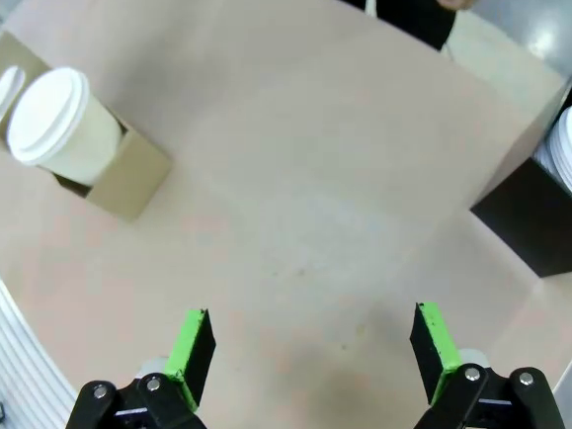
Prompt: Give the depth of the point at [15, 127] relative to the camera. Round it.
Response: The point at [15, 127] sits about 24 cm away.

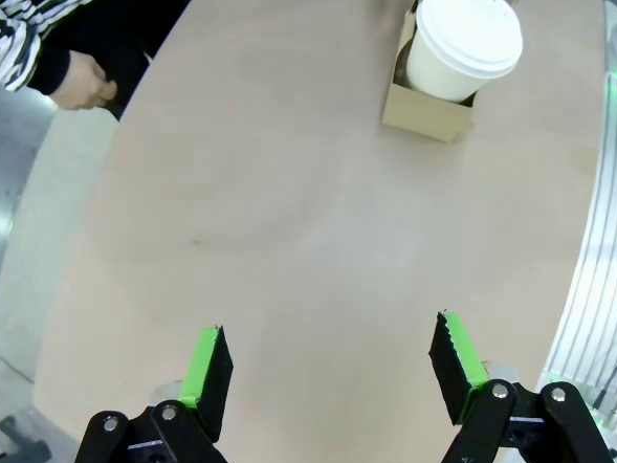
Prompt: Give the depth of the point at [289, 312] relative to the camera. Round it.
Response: The point at [289, 312] sits about 40 cm away.

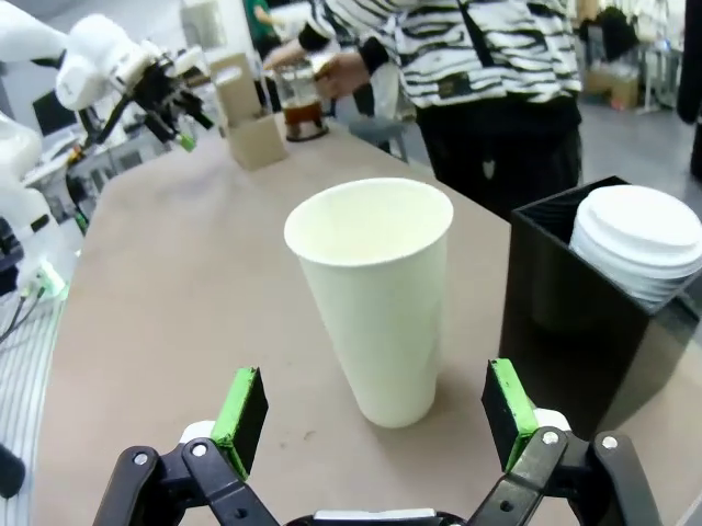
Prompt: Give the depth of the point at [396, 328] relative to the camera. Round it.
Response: The point at [396, 328] sits about 20 cm away.

